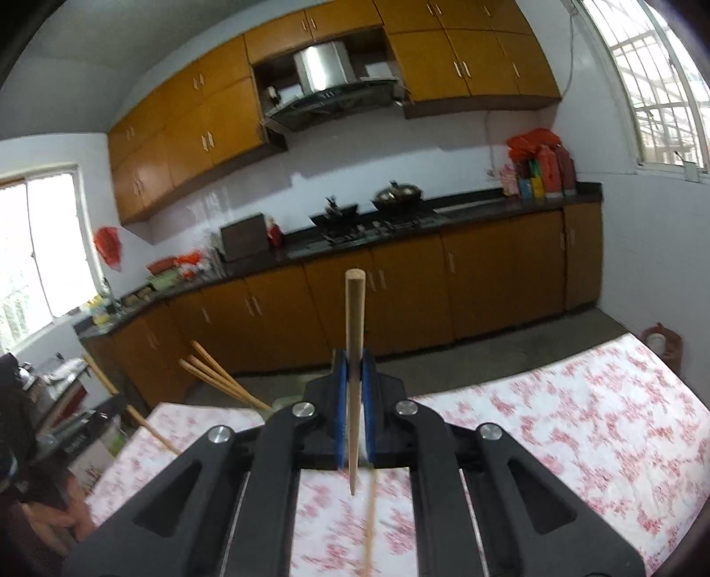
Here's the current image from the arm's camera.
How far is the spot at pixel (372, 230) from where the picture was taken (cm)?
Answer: Approximately 153.6cm
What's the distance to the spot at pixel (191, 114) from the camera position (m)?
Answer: Approximately 1.390m
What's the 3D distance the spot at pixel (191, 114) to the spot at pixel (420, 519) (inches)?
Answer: Approximately 87.2in
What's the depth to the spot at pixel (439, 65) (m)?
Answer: Approximately 1.173m
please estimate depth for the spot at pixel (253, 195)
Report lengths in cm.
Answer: Approximately 194.6cm
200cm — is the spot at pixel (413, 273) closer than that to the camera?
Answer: Yep
